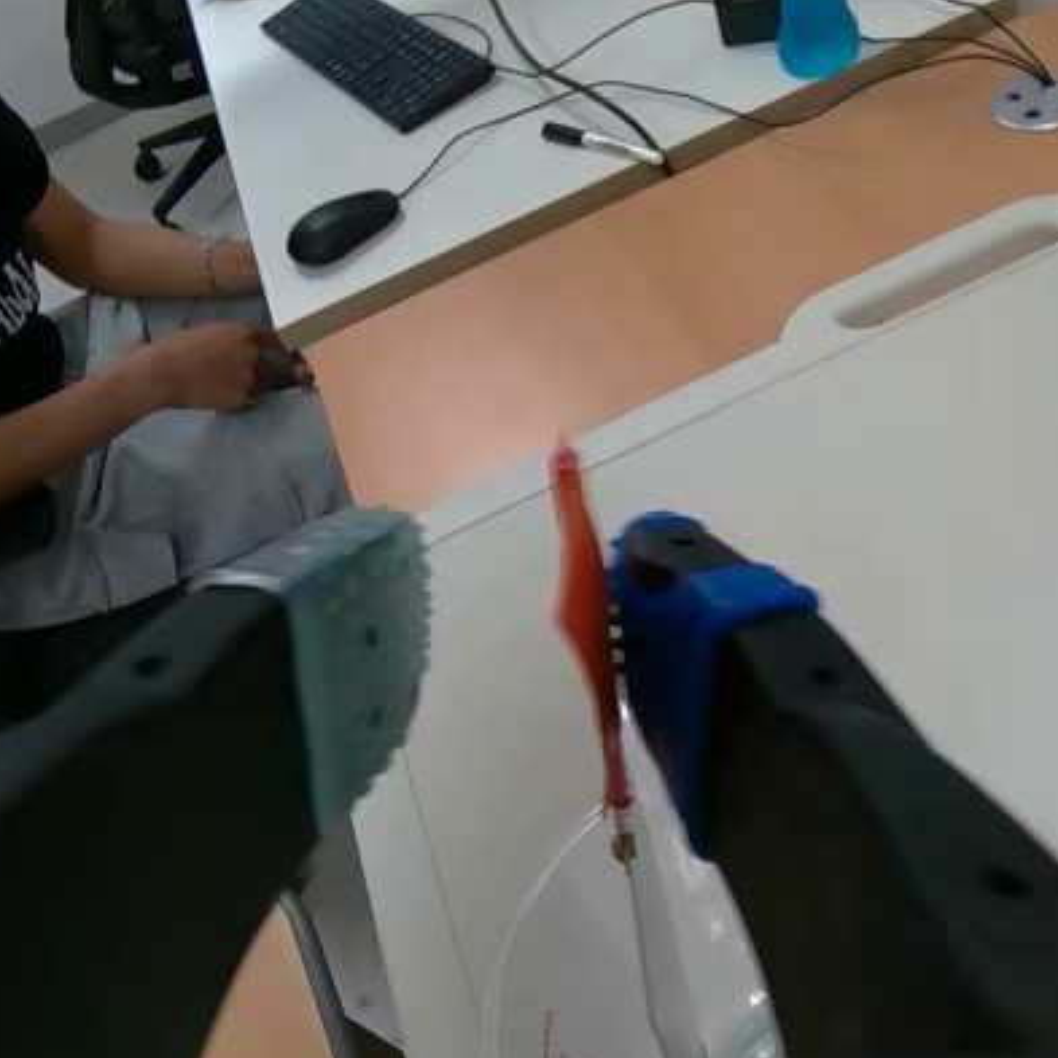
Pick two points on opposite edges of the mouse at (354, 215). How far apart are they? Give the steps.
Real size ≈ 10.2 cm
Endpoints: (291, 257), (390, 192)
Size in the image = √((390 - 291)² + (257 - 192)²) = 118 px
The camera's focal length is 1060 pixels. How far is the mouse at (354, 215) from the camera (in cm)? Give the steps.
Depth = focal length · real size / size in the image = 1060 · 10.2 / 118 = 91.6 cm
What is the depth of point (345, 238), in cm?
88.8
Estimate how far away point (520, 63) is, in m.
1.020
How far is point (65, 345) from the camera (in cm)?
113.6
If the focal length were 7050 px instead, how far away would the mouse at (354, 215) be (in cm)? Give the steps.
Depth = focal length · real size / size in the image = 7050 · 10.2 / 118 = 609.4 cm
